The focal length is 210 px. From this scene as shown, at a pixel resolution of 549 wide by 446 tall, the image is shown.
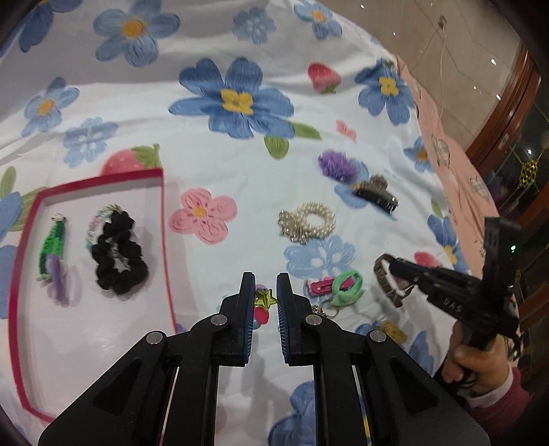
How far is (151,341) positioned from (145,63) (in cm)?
46.1

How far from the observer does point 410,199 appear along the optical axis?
17.54 inches

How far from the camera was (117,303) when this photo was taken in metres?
0.158

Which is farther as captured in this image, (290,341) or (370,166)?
(370,166)

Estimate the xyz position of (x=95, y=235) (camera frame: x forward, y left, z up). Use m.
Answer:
(0.187, 0.195, -0.010)

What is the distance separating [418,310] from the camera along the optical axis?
0.235 m

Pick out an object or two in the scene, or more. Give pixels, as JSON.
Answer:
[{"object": "beaded charm bracelet", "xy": [261, 302]}]

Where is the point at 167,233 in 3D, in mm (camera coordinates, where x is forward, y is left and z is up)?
(217, 107, -8)

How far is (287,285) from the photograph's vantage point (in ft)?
0.350

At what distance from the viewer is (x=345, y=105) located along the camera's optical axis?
52.8 centimetres

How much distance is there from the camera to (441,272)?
187mm

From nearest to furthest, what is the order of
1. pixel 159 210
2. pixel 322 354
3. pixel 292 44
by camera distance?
pixel 322 354
pixel 159 210
pixel 292 44

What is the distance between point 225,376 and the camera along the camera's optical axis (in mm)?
148

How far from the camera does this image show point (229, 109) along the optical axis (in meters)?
0.384

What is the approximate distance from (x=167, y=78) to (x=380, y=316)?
55.1cm

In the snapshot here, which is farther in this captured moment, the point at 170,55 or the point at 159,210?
the point at 170,55

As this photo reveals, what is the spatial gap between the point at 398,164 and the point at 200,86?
0.579 m

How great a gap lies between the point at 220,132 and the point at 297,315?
0.330 meters
